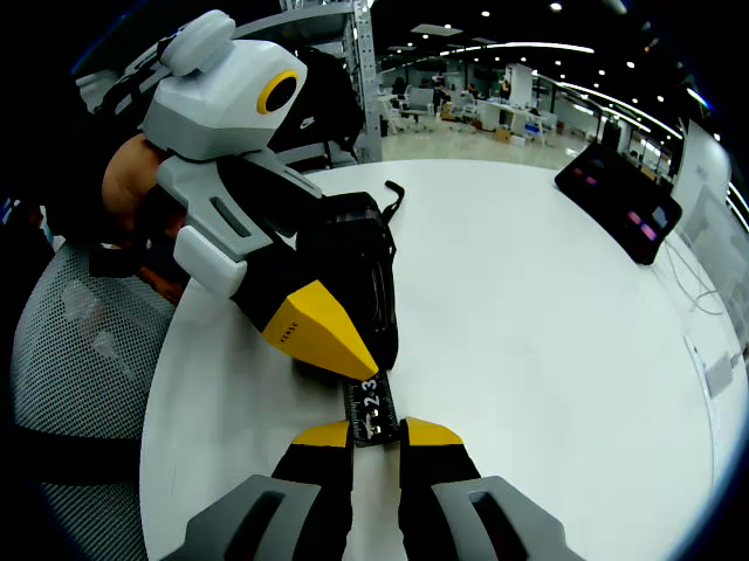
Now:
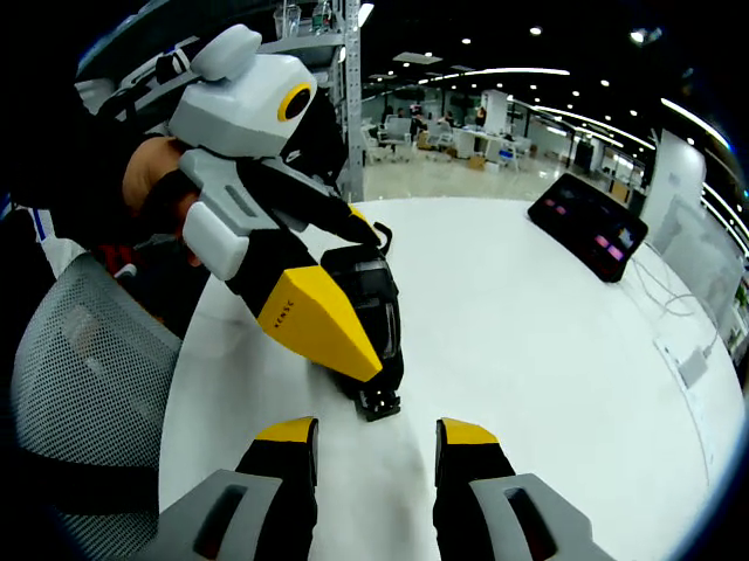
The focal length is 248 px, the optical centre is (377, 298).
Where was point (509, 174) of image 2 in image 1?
[536, 149]
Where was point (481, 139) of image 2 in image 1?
[506, 112]
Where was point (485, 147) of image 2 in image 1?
[510, 120]
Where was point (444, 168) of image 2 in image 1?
[468, 140]
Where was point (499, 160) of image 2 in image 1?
[525, 134]
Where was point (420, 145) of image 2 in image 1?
[444, 116]
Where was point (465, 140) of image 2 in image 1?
[489, 112]
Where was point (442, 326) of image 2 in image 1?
[454, 296]
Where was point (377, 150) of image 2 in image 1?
[399, 120]
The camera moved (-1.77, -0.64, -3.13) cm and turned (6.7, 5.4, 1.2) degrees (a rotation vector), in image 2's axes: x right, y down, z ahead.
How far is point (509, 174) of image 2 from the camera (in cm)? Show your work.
In image 1: (536, 149)
Lens distortion: too large to triangulate
Depth ~ 324.5 cm
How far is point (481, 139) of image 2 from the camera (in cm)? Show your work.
In image 1: (506, 112)
Lens distortion: too large to triangulate
Depth ~ 328.9 cm
